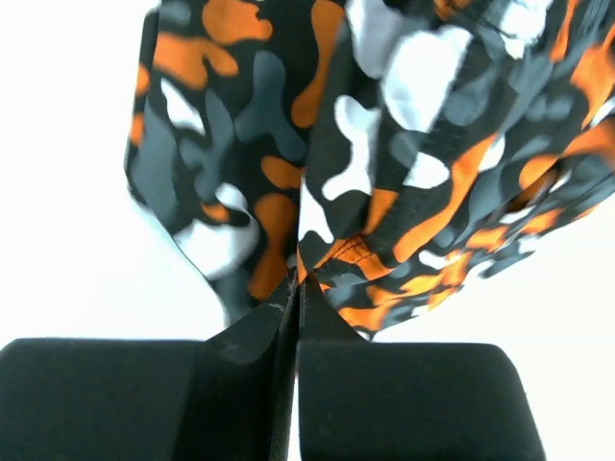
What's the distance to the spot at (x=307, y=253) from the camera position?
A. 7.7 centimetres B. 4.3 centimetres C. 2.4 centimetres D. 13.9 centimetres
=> D. 13.9 centimetres
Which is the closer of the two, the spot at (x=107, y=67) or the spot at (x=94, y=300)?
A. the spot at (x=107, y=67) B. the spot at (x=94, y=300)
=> A. the spot at (x=107, y=67)
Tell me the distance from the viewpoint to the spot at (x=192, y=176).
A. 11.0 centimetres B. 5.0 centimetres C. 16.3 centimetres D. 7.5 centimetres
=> C. 16.3 centimetres
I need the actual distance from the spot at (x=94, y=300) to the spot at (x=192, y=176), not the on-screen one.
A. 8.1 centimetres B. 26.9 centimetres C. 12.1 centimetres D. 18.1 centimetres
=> A. 8.1 centimetres
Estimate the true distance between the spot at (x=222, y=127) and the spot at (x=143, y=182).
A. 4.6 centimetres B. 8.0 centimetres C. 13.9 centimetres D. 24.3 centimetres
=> A. 4.6 centimetres
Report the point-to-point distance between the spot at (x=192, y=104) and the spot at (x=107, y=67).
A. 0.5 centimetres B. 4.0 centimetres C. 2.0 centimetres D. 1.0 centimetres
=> B. 4.0 centimetres
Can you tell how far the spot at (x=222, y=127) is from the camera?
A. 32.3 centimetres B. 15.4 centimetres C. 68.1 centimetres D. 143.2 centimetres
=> B. 15.4 centimetres
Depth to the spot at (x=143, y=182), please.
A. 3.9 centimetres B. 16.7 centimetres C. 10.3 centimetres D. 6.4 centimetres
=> B. 16.7 centimetres
